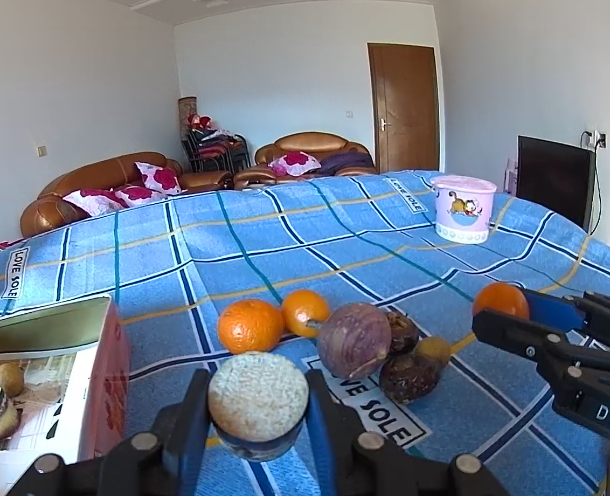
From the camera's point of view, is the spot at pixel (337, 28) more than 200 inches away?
no
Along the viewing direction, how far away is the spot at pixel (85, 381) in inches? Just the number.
7.4
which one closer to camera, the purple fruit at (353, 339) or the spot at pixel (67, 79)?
purple fruit at (353, 339)
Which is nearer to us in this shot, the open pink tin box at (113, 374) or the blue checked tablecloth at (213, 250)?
open pink tin box
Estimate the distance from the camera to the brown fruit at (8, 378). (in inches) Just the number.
6.1
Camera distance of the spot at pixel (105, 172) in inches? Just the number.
98.4
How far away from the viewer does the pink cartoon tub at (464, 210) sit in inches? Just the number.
16.7
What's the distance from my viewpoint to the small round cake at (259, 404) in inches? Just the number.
3.8
